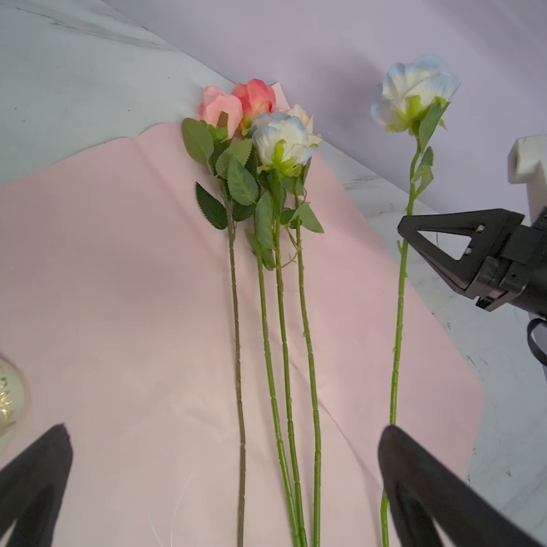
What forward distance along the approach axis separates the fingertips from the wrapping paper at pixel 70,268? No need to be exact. 18 cm
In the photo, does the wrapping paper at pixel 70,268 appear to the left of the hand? Yes
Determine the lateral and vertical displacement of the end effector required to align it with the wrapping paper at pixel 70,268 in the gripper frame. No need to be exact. Left 13 cm, down 3 cm
